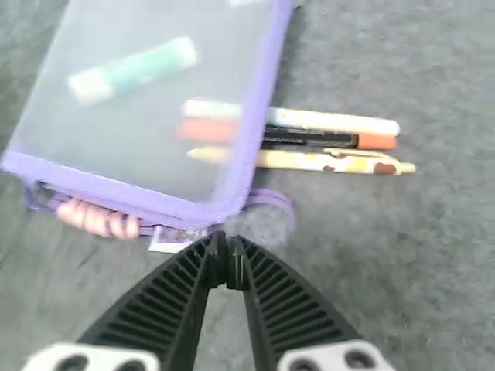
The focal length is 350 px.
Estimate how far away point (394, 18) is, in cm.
29.0
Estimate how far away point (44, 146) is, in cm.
22.0
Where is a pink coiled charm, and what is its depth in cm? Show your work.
Pixel: (97, 218)
Edges: (57, 208), (138, 233)
Size in pixels = sqrt((138 - 57)^2 + (233 - 208)^2) = 85 px
Actual size ≈ 4.9 cm
Depth = focal length * actual size / size in pixels = 350 * 4.9 / 85 = 20.2 cm
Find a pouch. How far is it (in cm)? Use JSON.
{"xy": [155, 117], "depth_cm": 23.5}
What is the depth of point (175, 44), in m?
0.256
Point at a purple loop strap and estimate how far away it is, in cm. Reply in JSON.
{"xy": [272, 206], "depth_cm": 21.8}
